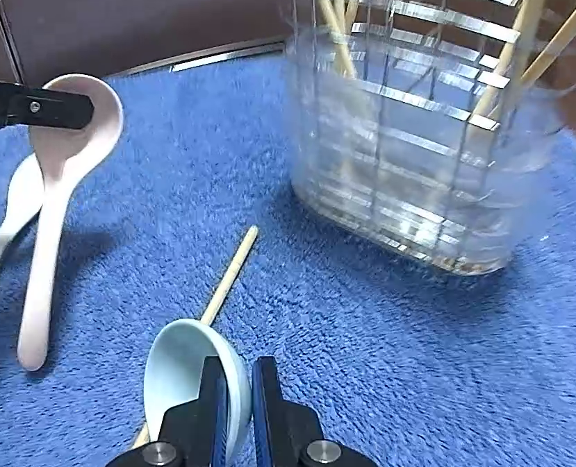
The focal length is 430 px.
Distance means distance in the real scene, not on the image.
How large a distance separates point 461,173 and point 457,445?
121 mm

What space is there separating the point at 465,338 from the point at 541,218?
0.128 meters

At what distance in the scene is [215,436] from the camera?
0.084 m

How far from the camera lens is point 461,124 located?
0.165 m

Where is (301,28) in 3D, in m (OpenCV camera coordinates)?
(0.008, -0.097, 0.186)

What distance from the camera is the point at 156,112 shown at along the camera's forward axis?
36.1 centimetres

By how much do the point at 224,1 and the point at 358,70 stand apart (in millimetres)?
419

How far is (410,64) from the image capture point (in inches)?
6.68

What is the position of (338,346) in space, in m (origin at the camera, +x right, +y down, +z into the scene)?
(0.025, 0.054, 0.202)

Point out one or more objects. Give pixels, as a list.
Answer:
- clear utensil holder (411,168)
- pale blue spoon (192,379)

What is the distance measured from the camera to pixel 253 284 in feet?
0.748

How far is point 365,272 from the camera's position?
0.234m

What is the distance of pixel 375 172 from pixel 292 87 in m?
0.060

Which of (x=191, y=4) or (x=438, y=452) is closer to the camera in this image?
(x=438, y=452)

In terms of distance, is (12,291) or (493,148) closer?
(493,148)

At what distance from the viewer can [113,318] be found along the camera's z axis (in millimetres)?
209

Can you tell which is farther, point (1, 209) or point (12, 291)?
point (1, 209)

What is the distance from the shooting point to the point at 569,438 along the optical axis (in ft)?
0.526
